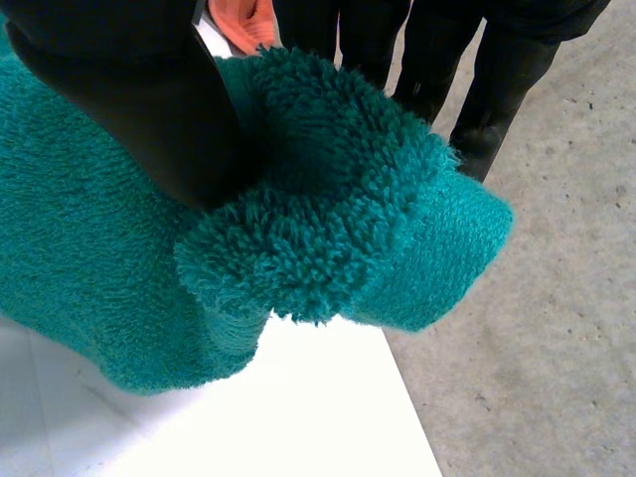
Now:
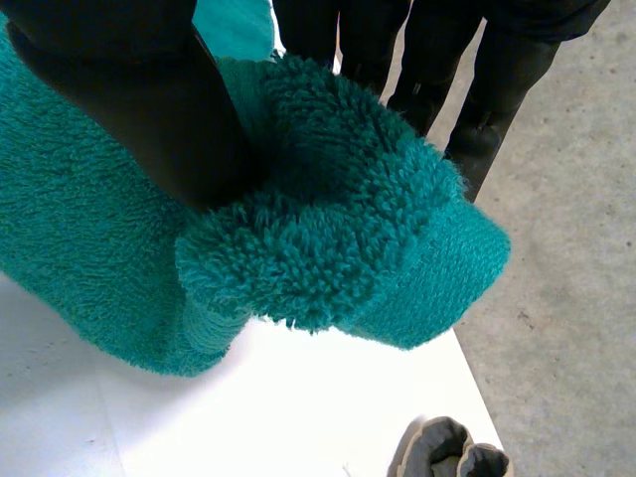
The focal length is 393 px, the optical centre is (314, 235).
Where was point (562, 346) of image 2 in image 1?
[518, 429]
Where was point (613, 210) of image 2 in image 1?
[554, 299]
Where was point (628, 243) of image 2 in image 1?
[569, 331]
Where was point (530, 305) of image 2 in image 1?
[486, 387]
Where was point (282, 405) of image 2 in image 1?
out of view
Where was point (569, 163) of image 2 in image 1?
[515, 255]
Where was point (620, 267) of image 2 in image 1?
[564, 353]
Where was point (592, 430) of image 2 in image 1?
out of view
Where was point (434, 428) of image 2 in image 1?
out of view
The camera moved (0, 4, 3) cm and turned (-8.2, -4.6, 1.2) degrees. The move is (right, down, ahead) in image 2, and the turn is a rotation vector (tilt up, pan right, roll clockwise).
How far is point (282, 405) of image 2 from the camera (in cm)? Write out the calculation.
Match in image 1: out of view, so can't triangulate
Depth by eye: about 27.5 cm
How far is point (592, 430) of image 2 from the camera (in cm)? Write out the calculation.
Match in image 1: out of view, so can't triangulate
Depth by eye: about 54.6 cm
